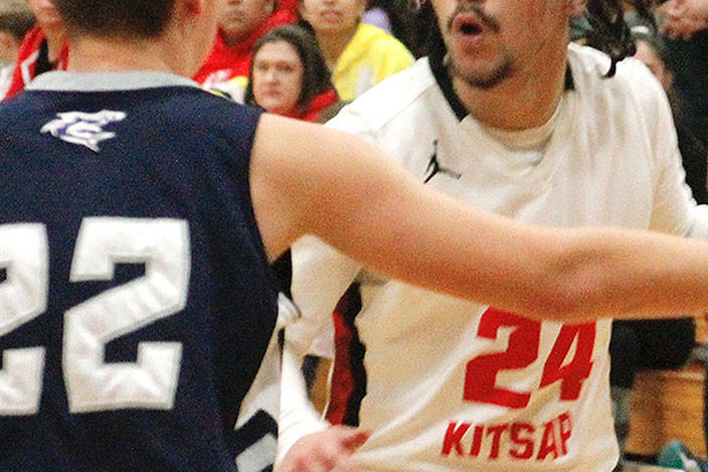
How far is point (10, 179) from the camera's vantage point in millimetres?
3957

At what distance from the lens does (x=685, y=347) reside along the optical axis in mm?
14083

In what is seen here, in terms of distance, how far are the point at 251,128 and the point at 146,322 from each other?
0.29 meters

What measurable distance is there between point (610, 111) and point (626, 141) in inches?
2.9

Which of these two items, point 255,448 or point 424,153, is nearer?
point 255,448

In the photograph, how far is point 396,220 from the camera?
4.05 m

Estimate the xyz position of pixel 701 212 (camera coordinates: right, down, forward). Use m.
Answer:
(0.60, -0.04, 6.47)

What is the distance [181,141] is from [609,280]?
1.76ft

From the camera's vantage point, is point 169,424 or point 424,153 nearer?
point 169,424

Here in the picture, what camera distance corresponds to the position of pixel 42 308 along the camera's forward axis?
12.5ft

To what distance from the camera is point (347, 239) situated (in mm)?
4084

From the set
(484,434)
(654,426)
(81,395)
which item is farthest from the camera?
(654,426)

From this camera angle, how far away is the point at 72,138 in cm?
398

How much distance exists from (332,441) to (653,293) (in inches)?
27.9

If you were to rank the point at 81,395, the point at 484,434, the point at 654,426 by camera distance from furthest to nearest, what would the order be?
1. the point at 654,426
2. the point at 484,434
3. the point at 81,395

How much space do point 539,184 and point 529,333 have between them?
14.2 inches

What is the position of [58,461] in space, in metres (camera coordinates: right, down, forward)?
(-0.30, 0.23, 3.80)

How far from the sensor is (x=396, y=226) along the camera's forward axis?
406 centimetres

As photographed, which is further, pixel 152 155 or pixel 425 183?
pixel 425 183

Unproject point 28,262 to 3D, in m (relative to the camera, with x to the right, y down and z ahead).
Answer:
(-0.33, 0.03, 3.85)

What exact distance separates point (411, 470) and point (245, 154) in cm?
188

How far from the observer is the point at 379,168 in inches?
159

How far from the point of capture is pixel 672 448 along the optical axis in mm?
12055
